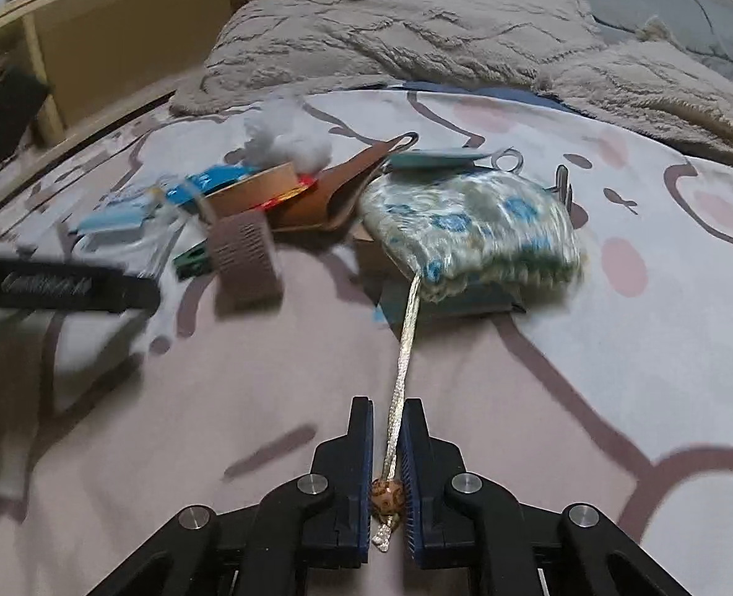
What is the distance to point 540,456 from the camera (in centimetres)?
10.6

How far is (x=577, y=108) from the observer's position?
33.0cm

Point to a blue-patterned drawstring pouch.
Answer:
(476, 233)

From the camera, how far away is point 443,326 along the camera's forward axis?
0.153 metres

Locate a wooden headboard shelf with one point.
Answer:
(104, 23)

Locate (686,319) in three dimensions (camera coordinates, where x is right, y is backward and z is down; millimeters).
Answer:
(153, -135, 9)

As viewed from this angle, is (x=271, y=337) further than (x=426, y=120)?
No

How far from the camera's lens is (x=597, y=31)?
437 millimetres

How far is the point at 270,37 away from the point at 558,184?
41.7 cm

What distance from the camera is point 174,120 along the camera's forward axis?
1.251ft

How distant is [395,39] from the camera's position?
0.426 m

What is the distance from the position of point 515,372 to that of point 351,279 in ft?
0.290

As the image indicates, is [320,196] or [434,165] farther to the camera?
[320,196]

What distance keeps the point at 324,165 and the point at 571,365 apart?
0.711 ft

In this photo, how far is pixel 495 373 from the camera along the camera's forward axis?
0.133 metres

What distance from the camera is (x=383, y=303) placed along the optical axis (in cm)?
16.6

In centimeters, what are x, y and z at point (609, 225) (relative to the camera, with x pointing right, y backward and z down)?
(14.4, -19.1, -4.4)

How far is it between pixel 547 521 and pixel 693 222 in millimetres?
246

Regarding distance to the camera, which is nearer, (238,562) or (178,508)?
(238,562)

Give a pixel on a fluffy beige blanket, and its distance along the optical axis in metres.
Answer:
[414,23], 0.427 metres
